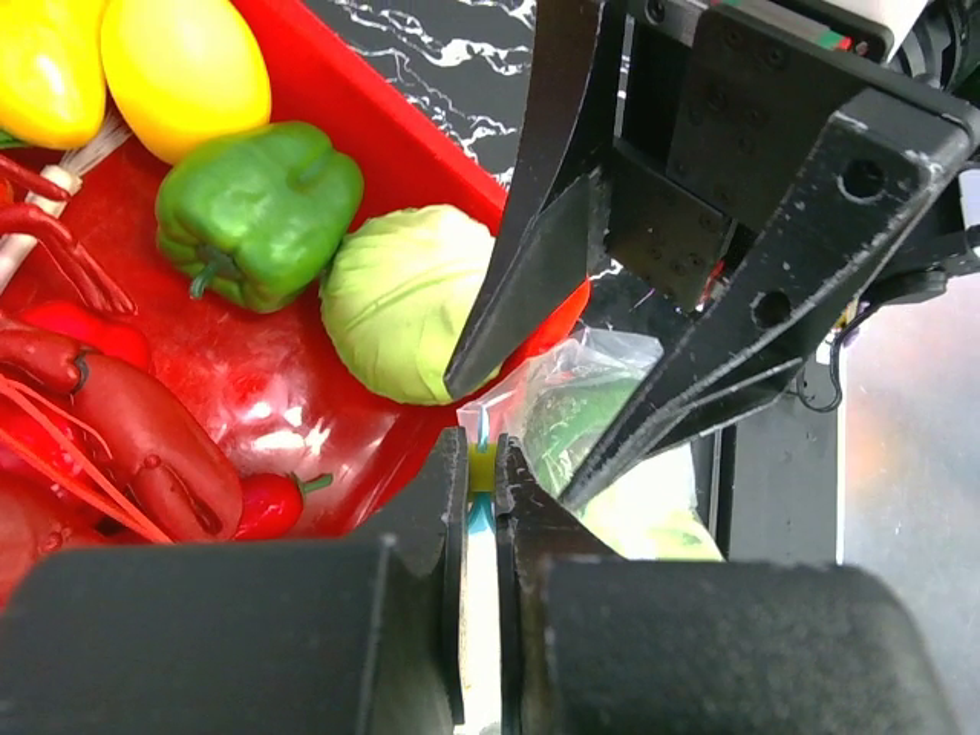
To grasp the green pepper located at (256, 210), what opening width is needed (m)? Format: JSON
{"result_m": 0.092}
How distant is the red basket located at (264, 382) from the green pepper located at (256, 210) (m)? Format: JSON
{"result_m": 0.095}
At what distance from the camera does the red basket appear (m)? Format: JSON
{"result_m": 0.309}
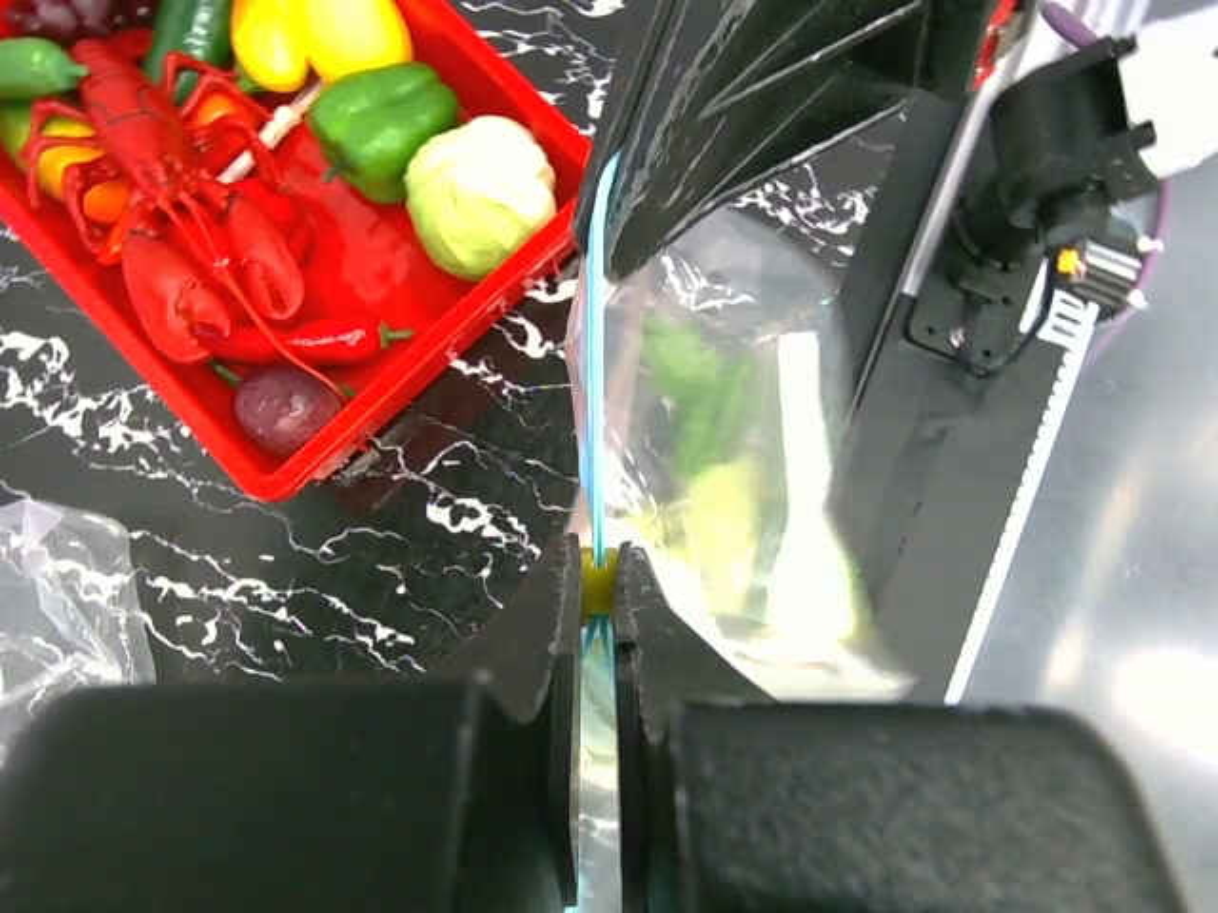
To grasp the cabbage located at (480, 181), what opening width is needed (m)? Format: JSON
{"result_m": 0.093}
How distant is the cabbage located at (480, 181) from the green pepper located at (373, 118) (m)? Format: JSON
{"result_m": 0.093}
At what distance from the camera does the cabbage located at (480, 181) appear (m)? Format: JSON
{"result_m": 0.430}
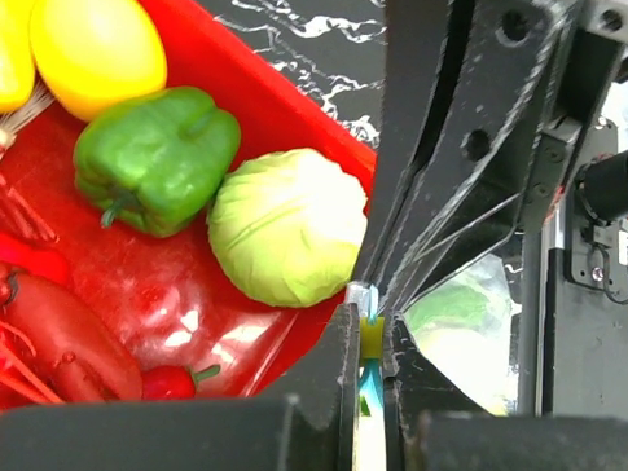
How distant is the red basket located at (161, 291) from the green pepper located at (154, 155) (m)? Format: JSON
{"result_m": 0.095}
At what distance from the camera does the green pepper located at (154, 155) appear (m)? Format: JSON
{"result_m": 0.270}
